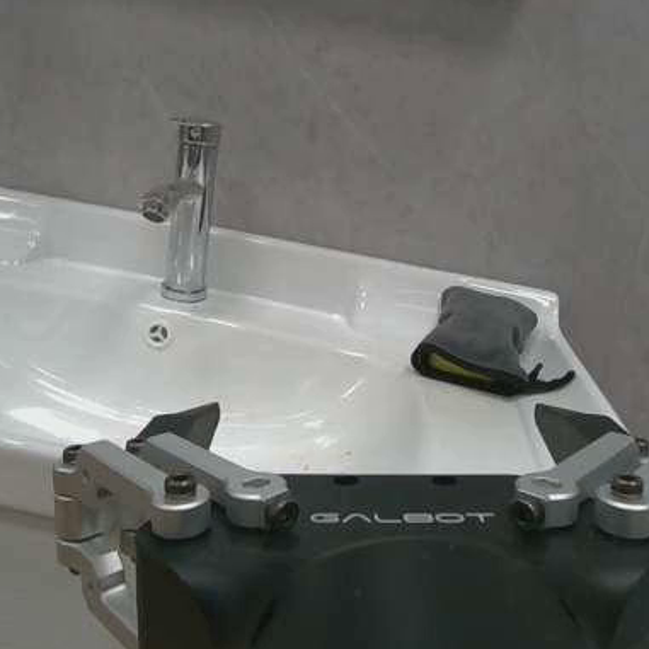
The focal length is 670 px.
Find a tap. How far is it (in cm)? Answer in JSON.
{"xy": [181, 203], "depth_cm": 63.9}
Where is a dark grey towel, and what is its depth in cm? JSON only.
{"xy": [474, 348], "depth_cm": 59.7}
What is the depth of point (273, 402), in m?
0.642
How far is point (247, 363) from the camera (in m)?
0.660
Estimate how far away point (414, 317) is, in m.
0.709
